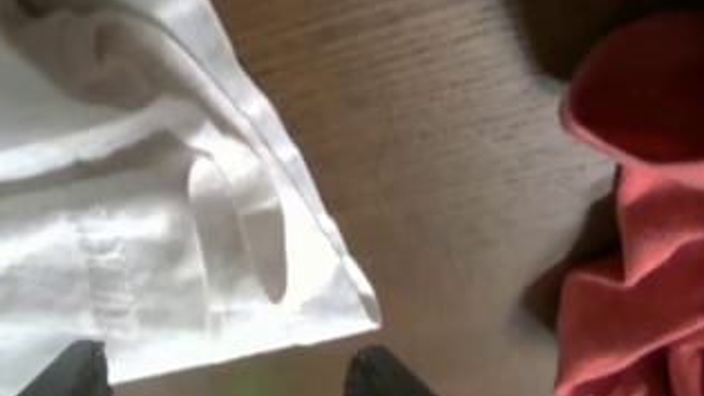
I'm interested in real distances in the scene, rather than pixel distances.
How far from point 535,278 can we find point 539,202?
32mm

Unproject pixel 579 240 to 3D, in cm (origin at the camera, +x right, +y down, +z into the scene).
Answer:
(5.0, 0.9, 17.4)

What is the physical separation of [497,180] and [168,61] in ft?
0.246

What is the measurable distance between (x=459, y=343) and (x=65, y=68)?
14.6 cm

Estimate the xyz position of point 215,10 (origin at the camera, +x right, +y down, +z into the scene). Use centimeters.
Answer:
(-2.0, -2.8, 10.5)

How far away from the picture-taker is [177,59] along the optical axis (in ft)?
0.333

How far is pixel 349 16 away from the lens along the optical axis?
0.361 feet

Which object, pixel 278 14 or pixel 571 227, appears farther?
pixel 571 227

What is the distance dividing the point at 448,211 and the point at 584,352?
0.185 ft

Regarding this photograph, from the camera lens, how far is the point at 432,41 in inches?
4.61

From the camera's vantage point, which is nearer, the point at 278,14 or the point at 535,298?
the point at 278,14

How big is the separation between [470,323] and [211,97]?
0.381 ft

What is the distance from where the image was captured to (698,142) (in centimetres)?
10.5

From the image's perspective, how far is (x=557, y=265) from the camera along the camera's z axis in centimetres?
18.2

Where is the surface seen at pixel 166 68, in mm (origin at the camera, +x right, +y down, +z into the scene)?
(-27, -19, 102)

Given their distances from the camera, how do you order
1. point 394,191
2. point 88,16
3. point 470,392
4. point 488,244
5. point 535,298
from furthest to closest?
point 470,392, point 535,298, point 488,244, point 394,191, point 88,16

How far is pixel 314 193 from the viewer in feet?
0.474

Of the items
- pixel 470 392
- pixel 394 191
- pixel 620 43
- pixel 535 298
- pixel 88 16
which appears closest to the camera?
pixel 88 16

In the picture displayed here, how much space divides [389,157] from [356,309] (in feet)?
0.174

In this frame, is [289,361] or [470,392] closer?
[289,361]

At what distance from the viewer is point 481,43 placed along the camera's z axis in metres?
0.119

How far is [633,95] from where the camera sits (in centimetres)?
11.2

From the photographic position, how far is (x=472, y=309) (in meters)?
0.196
